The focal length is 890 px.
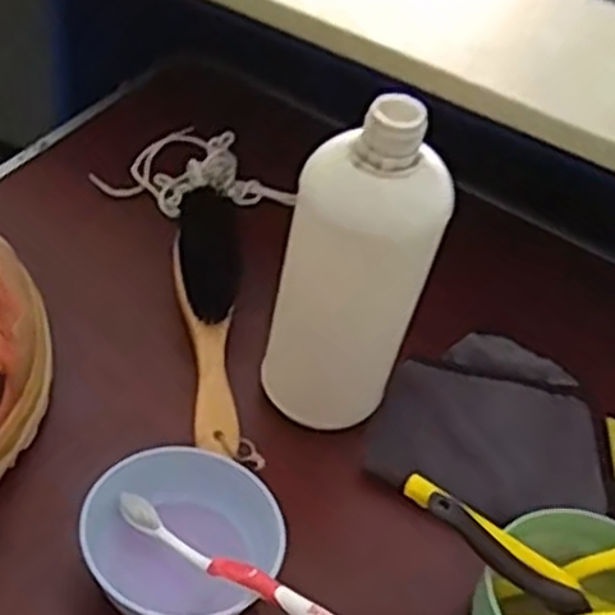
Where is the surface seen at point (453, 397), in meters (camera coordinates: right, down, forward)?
(0.095, 0.060, 0.600)

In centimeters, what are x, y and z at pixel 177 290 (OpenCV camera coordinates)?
(-9.7, -1.2, 65.7)

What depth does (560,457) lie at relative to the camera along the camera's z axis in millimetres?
587

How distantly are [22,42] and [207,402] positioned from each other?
67.3cm

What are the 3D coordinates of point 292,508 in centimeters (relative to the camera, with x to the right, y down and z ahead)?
(-1.0, 13.5, 58.9)

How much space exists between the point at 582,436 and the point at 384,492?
0.134 meters

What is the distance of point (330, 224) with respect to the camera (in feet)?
1.684

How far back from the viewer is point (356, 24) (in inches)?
27.69

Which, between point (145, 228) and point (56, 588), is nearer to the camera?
point (56, 588)

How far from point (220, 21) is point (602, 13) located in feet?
0.975

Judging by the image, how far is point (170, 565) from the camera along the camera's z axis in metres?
0.508

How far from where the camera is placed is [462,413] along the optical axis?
595mm

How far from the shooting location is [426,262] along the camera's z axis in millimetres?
534

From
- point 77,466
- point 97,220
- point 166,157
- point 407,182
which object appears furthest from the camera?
point 166,157

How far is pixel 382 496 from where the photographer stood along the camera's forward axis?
23.24 inches

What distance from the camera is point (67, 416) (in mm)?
577

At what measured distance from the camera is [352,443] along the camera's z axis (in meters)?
0.603

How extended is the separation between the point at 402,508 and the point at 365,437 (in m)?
0.052

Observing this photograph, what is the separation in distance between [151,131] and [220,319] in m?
0.226

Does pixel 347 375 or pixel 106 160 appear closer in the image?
pixel 347 375

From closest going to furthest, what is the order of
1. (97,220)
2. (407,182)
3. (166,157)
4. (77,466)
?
(407,182), (77,466), (97,220), (166,157)

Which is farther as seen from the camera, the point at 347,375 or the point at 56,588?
the point at 347,375

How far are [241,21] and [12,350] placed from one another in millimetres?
353
